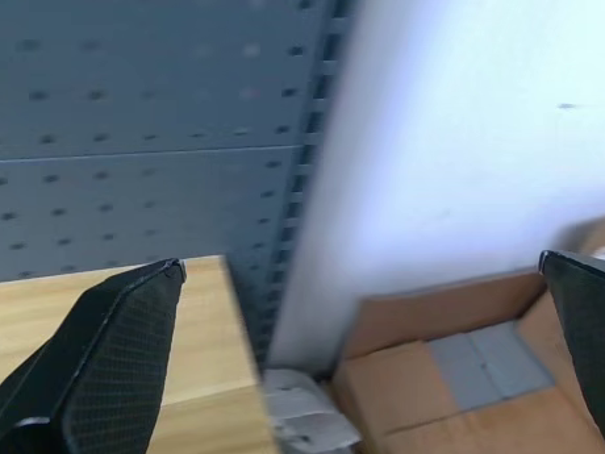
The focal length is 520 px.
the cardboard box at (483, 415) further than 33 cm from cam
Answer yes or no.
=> Yes
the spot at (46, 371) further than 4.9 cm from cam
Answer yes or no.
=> Yes
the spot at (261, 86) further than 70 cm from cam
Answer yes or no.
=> No
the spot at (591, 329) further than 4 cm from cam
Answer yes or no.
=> Yes
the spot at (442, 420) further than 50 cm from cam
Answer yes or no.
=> Yes
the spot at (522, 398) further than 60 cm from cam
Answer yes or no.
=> Yes
